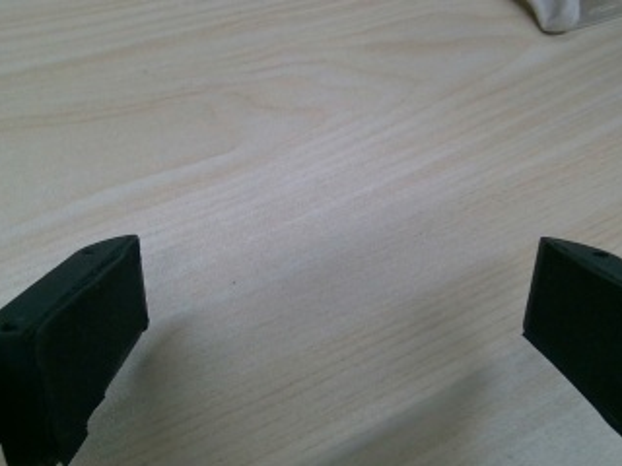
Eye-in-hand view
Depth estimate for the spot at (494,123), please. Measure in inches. 5.8 in or so.
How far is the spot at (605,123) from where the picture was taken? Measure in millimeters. Approximately 153 mm.
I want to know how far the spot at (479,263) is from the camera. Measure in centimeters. Somewhere near 12.1 cm.
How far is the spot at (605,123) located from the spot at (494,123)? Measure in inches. roughly 1.6 in
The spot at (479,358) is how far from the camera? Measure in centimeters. Around 10.8 cm.
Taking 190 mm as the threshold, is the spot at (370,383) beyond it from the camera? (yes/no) No.
